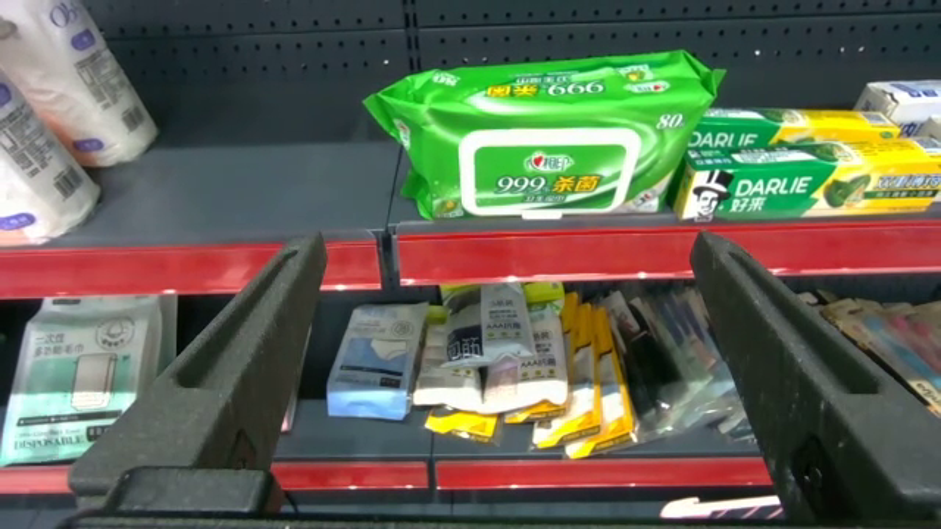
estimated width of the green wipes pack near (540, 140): 4 inches
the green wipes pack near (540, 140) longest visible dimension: 8 inches
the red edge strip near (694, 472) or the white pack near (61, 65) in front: the white pack
